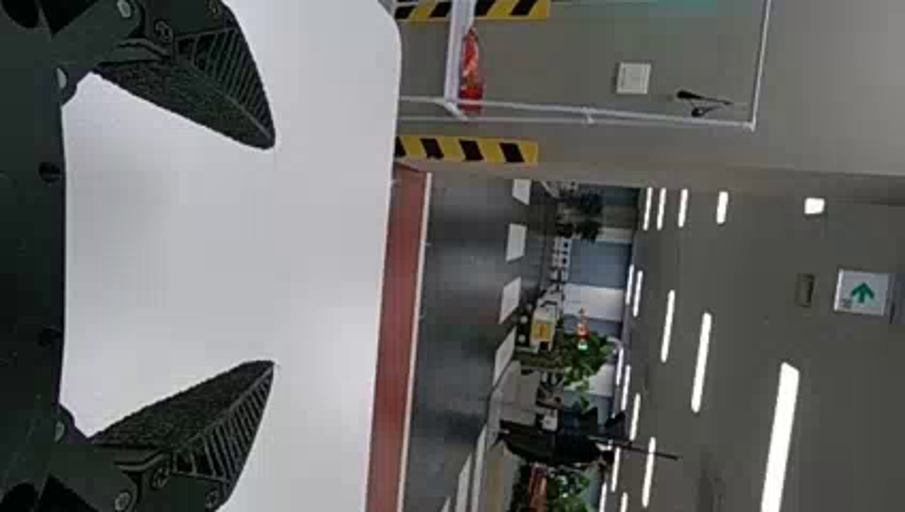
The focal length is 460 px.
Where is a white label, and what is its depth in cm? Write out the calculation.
Position in the image: (863, 286)
Edges: (860, 312), (864, 274)
Size in the image = √((864 - 860)² + (312 - 274)²) = 38 px
Physical size ≈ 20.8 cm
Distance = focal length · physical size / size in the image = 460 · 20.8 / 38 = 251.8 cm
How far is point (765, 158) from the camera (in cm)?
178.5
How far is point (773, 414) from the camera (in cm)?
378.7
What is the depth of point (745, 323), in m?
4.669
